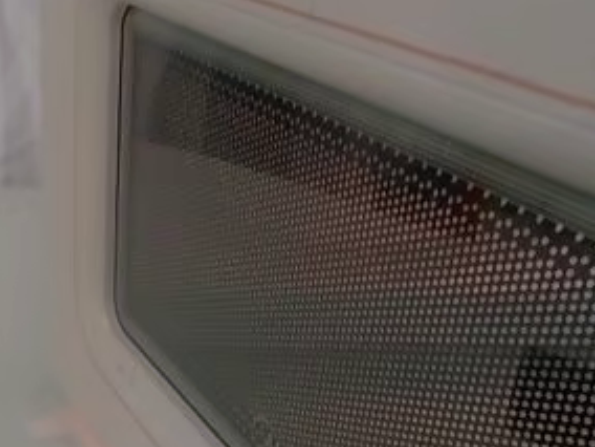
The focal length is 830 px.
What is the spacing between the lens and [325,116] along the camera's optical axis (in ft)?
0.67

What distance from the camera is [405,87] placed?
7.07 inches

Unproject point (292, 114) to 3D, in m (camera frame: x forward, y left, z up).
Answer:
(0.214, 0.002, 0.028)

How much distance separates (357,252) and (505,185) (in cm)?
4.4

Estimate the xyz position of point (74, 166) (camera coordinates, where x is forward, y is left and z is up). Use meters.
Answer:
(0.320, 0.088, 0.022)

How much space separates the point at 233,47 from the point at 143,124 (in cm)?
6.6

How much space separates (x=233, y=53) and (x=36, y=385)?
245 mm

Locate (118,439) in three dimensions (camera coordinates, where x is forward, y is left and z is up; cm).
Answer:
(34.1, 7.4, -8.9)

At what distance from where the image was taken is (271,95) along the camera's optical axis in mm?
219

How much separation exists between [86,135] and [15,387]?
159 mm

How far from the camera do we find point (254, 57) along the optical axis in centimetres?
22.0

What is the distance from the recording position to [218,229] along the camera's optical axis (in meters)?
0.25

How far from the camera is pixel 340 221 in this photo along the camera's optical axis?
0.21 m

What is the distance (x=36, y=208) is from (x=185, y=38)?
1.242 feet

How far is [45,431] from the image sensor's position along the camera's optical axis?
374 millimetres

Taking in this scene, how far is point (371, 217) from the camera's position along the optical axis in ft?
0.65

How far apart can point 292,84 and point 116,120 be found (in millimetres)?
102

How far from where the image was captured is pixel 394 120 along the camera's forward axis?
18.9 cm
